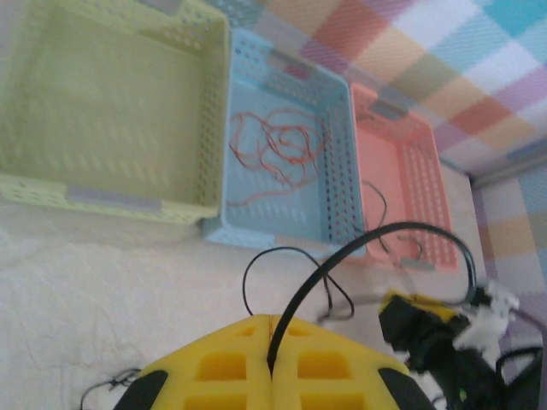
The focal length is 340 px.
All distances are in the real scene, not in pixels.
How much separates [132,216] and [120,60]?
0.22m

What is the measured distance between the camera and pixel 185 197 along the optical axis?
422 mm

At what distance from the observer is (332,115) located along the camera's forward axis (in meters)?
0.56

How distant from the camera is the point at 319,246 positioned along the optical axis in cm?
40.0

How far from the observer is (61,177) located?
0.36 meters

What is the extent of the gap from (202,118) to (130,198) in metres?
0.19

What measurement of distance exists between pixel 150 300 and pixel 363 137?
18.93 inches

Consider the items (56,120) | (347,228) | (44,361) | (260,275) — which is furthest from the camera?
(347,228)

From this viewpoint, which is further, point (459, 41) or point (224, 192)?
point (459, 41)

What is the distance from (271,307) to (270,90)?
34.1cm

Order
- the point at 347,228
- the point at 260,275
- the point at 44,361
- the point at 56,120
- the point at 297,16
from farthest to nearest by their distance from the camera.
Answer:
the point at 297,16, the point at 347,228, the point at 260,275, the point at 56,120, the point at 44,361

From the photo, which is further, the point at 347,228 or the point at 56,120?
the point at 347,228

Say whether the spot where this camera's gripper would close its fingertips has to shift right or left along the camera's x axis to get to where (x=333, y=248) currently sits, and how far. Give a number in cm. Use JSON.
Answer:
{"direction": "right", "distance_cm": 7.9}

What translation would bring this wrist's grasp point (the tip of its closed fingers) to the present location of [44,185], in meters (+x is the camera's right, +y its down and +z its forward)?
(-0.185, -0.052, 0.181)

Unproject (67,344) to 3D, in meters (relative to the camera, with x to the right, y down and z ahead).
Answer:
(-0.191, 0.131, 0.315)

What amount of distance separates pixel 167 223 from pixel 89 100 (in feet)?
0.57

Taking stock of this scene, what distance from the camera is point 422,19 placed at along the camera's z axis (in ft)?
1.64

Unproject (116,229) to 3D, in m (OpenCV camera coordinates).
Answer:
(-0.168, 0.026, 0.371)

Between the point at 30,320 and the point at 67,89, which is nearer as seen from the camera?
the point at 30,320

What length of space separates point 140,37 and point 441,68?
1.611 ft

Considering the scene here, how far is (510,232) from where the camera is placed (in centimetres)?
77.8

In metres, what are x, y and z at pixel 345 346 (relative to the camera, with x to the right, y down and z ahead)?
(0.017, 0.030, 0.072)

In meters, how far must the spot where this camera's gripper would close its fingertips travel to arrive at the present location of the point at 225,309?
0.33

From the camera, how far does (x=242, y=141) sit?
494mm

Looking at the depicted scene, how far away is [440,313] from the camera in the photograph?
385 millimetres

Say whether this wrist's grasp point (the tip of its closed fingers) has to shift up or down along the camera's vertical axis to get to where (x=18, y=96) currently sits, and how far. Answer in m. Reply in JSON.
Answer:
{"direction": "up", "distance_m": 0.141}

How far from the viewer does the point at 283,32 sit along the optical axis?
1.769 ft
